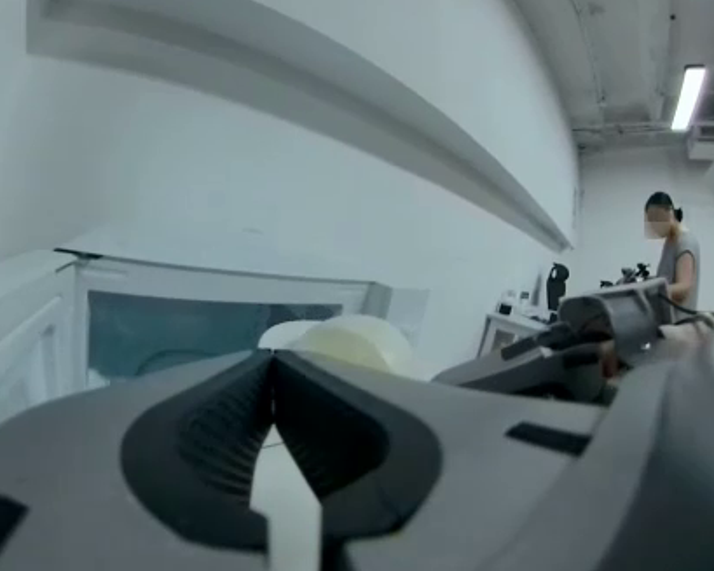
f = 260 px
<question>Depth comparison between the point at (145, 123) and the point at (496, 283): which is farther?</question>
<answer>The point at (496, 283)</answer>
<question>Depth comparison between the point at (405, 238) and the point at (187, 18): which is farther?</question>
<answer>The point at (405, 238)</answer>
<question>Depth comparison between the point at (140, 53) and the point at (466, 255): which is farther?</question>
<answer>The point at (466, 255)</answer>
<question>If I'm looking through this camera, how far away is the point at (56, 128), in cm?</question>
<answer>21.2 centimeters</answer>
